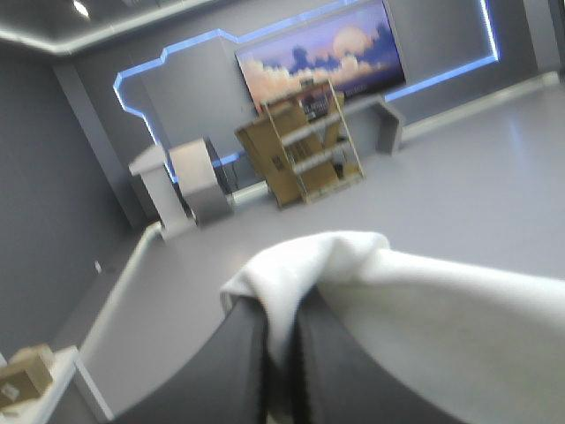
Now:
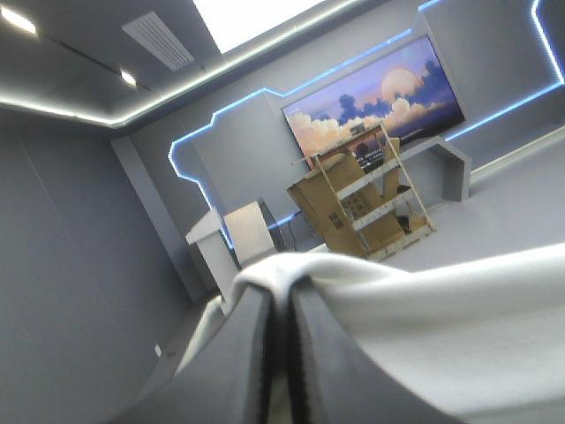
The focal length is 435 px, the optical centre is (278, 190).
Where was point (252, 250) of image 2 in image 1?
[195, 185]
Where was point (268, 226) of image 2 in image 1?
[213, 164]
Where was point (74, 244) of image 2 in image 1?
[18, 168]
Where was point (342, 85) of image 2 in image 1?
[297, 37]
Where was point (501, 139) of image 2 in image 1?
[434, 103]
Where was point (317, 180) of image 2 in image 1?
[264, 126]
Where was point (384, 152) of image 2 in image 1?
[329, 105]
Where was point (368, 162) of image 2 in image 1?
[313, 112]
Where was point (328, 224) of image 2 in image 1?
[271, 166]
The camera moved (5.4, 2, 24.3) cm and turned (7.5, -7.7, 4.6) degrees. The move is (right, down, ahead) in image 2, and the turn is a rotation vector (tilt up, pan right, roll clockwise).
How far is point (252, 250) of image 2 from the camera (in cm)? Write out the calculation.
In image 1: (195, 185)
Lens distortion: small
Without the rotation = (195, 185) rotated by (-7.5, 7.7, -4.6) degrees = (256, 246)
Parallax in x = 256 - 252 = 4 px, too small to triangulate
Estimated depth: about 464.8 cm
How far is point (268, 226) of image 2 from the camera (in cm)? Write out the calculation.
In image 1: (213, 164)
Lens distortion: small
Without the rotation = (213, 164) rotated by (-7.5, 7.7, -4.6) degrees = (272, 224)
Parallax in x = 272 - 268 = 4 px, too small to triangulate
Estimated depth: about 473.1 cm
